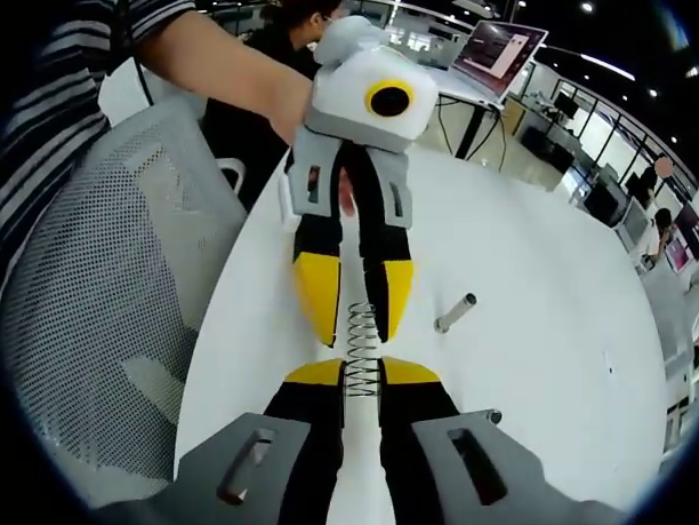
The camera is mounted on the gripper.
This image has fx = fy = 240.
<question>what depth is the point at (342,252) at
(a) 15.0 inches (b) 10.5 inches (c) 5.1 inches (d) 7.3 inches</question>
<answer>b</answer>
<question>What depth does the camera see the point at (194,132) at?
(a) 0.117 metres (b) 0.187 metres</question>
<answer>b</answer>
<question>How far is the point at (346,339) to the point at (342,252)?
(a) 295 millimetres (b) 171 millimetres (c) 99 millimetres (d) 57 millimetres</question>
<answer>c</answer>
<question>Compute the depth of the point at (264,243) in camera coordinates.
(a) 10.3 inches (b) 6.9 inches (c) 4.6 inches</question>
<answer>a</answer>
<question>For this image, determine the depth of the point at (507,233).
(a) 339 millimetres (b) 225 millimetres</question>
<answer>a</answer>
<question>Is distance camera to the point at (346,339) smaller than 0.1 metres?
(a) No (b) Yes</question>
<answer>a</answer>
